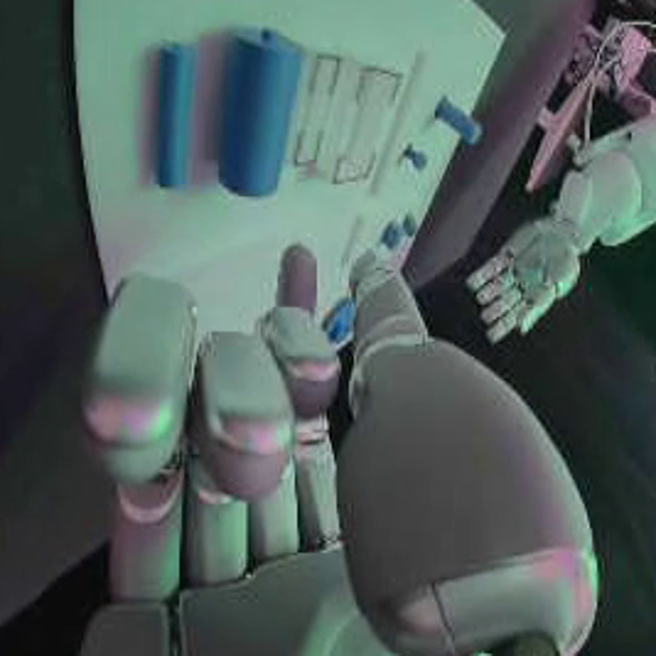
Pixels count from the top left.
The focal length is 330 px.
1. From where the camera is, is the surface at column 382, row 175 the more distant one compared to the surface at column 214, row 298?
Yes
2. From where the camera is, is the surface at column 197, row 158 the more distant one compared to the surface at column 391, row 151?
No
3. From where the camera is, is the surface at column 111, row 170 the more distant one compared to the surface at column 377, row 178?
No
